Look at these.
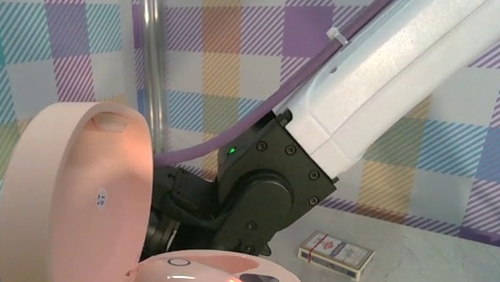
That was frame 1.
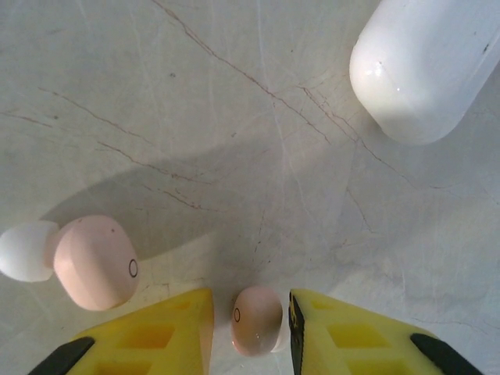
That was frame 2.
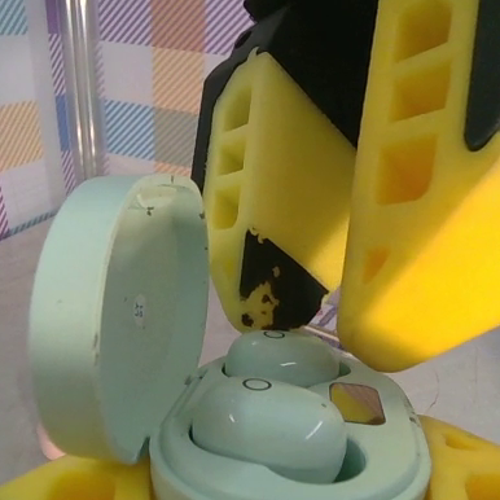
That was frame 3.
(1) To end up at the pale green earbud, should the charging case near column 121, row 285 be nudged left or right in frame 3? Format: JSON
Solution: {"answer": "right"}
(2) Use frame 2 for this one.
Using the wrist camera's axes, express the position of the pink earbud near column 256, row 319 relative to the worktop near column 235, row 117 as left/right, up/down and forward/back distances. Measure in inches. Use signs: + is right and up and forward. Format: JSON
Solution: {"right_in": 0.2, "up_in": -2.2, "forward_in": 0.3}
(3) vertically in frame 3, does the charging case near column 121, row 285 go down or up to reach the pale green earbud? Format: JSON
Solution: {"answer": "down"}
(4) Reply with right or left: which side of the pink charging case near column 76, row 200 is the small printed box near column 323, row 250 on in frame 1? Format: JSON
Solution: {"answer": "right"}
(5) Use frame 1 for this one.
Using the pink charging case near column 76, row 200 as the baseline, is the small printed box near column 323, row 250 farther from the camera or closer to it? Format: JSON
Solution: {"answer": "farther"}
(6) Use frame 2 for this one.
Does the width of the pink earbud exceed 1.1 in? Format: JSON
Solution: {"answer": false}
